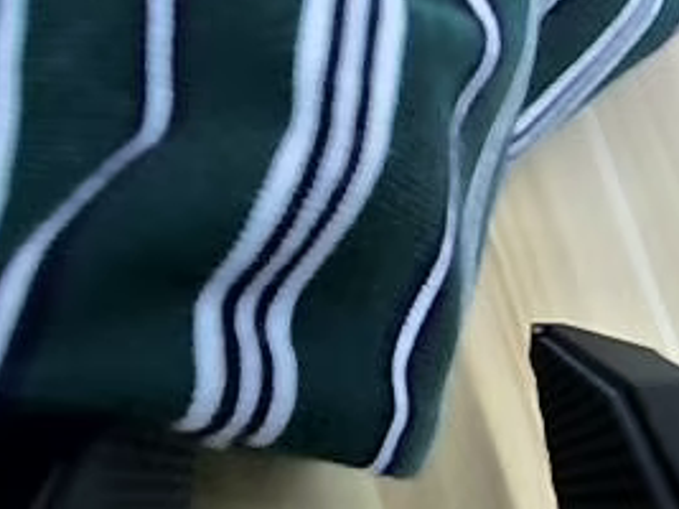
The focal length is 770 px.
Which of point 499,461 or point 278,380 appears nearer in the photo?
point 278,380

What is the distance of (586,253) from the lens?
153 mm

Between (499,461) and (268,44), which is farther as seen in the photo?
(499,461)

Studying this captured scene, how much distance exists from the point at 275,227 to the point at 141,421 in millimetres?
23

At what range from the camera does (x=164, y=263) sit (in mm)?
74

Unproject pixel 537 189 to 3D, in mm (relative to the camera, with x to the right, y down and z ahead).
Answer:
(39, -13, 151)

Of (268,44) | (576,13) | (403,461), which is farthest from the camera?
(576,13)

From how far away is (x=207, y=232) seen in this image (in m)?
0.074

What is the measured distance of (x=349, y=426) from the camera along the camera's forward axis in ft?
0.302

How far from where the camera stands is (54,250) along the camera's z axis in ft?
0.237

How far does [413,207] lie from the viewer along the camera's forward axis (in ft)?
0.275

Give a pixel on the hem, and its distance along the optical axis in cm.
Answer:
(336, 436), 9.2 cm

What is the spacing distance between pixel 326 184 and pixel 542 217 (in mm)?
82

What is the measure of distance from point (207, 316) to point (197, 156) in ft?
0.053

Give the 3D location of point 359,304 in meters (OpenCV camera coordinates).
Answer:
(0.002, 0.006, 0.088)

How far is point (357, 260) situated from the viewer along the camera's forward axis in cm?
8.4

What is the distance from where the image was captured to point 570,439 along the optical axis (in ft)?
0.279
